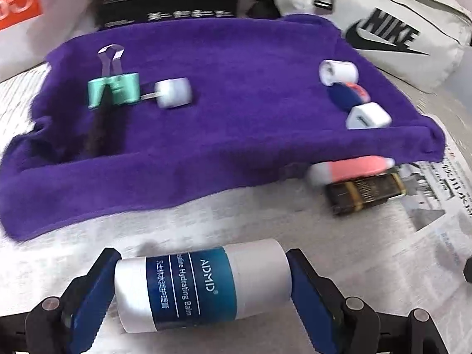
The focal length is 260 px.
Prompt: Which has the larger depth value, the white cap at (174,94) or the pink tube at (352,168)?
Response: The white cap

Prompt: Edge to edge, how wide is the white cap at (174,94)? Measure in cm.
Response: About 3.1cm

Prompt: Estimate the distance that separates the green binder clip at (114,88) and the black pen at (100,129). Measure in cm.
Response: About 5.8cm

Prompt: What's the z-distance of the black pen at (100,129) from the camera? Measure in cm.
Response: About 15.9cm

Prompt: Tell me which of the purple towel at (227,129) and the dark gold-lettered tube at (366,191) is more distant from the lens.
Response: The purple towel

